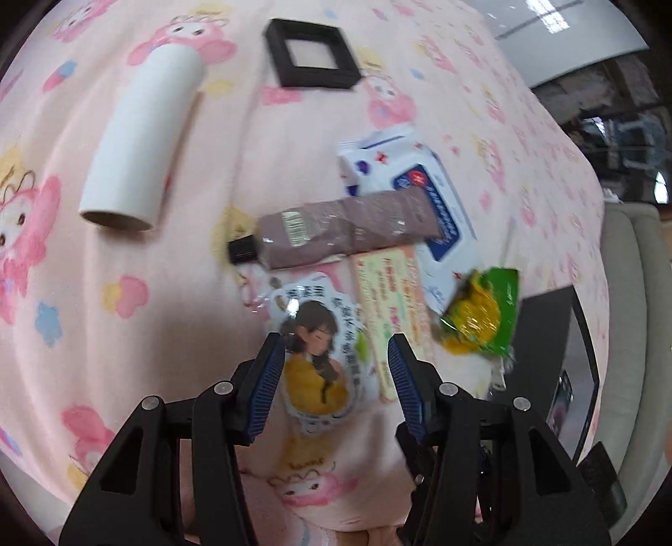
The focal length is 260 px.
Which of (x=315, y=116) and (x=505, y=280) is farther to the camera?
(x=505, y=280)

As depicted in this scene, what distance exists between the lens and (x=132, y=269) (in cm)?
9.8

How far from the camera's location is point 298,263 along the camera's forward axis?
5.65 inches

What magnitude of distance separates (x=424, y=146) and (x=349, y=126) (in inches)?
2.80

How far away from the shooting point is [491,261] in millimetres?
262

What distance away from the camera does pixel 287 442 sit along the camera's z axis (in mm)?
131

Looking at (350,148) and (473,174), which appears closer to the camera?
(350,148)

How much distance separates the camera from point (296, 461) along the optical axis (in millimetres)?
132

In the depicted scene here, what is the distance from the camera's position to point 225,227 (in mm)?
129

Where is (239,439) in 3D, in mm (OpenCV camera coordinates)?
(-29, 51, 64)

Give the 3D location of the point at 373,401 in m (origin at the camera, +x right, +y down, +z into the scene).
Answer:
(0.028, 0.090, 0.166)

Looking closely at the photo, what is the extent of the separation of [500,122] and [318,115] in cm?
39.9

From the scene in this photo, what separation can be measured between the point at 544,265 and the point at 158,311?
1.889 feet

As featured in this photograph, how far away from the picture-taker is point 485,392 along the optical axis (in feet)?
0.81

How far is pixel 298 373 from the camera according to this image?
0.14 meters

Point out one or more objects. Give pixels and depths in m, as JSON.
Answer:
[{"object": "green-and-yellow foil snack packet", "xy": [483, 315], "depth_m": 0.196}, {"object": "white-and-blue wet-wipe pack", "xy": [421, 181], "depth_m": 0.190}, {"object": "pale yellow-and-peach printed leaflet", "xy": [389, 303], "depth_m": 0.178}, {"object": "pink cartoon-print cloth", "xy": [126, 261], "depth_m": 0.097}]

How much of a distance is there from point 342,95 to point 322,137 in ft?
0.17

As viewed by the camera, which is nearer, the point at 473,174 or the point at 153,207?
the point at 153,207
